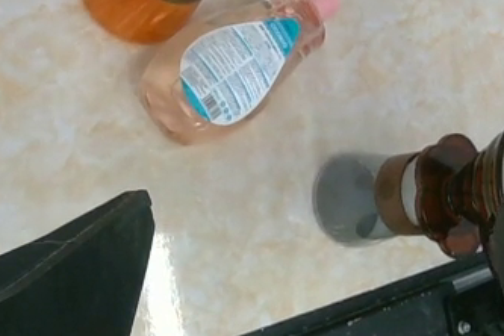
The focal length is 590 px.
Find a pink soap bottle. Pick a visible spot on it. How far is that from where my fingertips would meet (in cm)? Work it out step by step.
Where the fingertips would meet: pixel (318, 210), depth ≈ 14.9 cm
Pink soap bottle: pixel (211, 79), depth ≈ 43.8 cm
Ahead = object depth - fingertip depth = 43.8 - 14.9 = 28.9 cm
Right of the fingertips ≈ -7.8 cm
Down from the fingertips ≈ -6.0 cm
Distance = √(ahead² + right² + down²) = √(28.9² + (-7.8)² + (-6.0)²) = 30.5 cm
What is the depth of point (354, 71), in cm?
60.1
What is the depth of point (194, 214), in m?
0.472
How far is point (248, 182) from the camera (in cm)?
50.6
